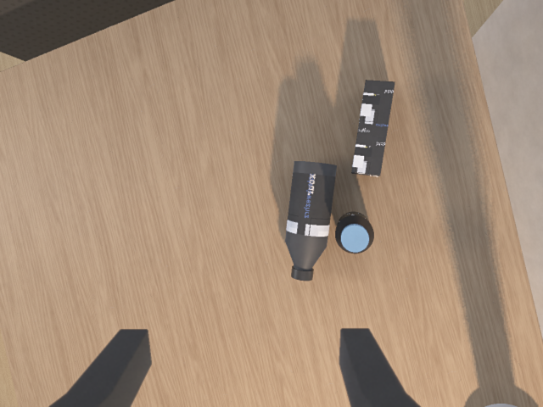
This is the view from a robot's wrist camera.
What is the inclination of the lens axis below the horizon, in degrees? 77
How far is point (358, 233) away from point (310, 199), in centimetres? 8
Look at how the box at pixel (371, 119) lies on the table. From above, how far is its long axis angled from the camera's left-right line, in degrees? 82
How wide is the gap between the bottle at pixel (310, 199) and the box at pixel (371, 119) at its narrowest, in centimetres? 2
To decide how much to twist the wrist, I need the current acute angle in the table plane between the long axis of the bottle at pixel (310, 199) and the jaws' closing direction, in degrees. 83
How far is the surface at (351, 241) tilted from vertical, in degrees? 90
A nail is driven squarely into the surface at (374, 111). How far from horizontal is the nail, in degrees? 90
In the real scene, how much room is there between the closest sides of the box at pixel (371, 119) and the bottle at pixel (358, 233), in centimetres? 5
